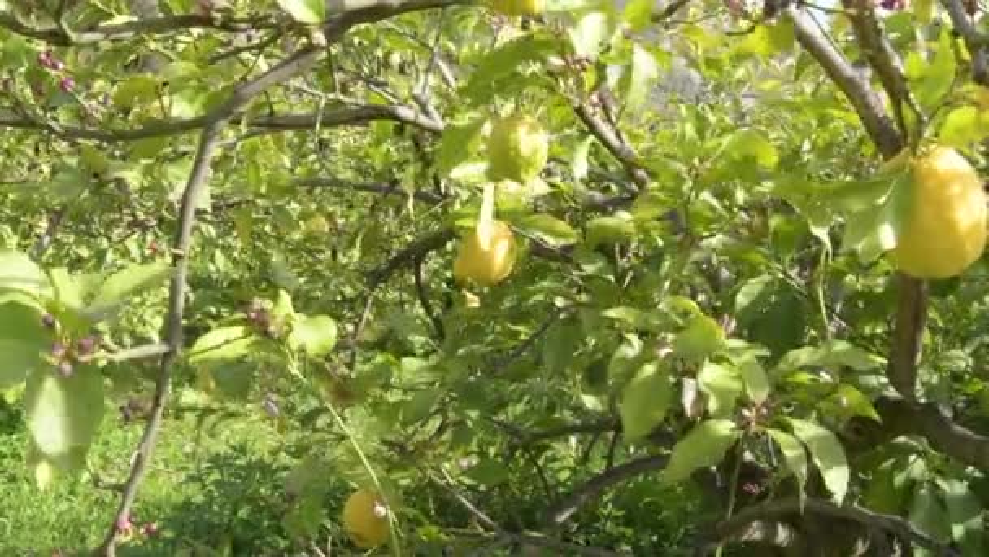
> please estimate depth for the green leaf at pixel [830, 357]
1.5 m.
